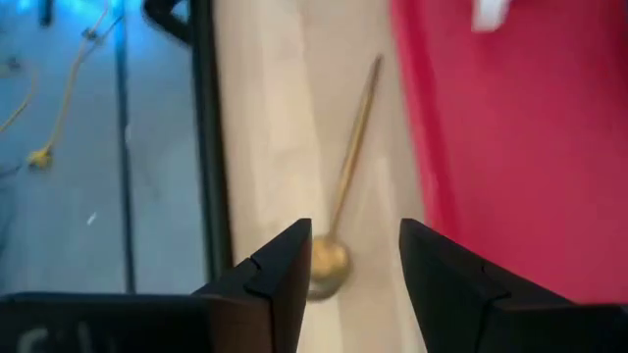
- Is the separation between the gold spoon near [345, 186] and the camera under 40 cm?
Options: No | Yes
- Yes
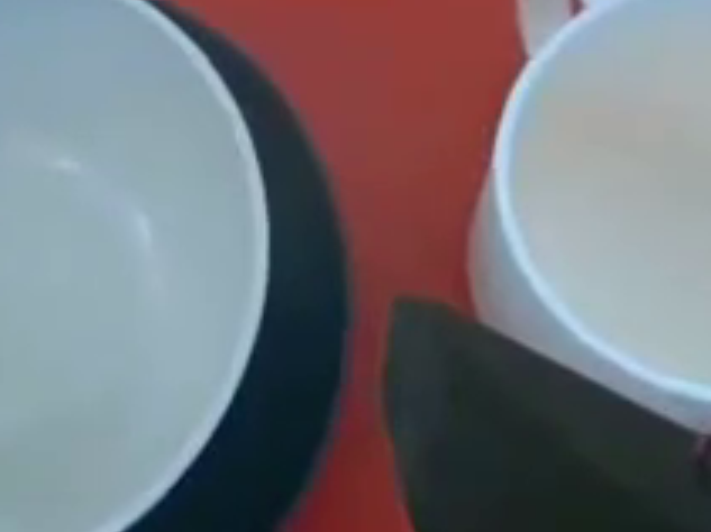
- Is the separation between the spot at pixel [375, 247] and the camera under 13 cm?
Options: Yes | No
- No
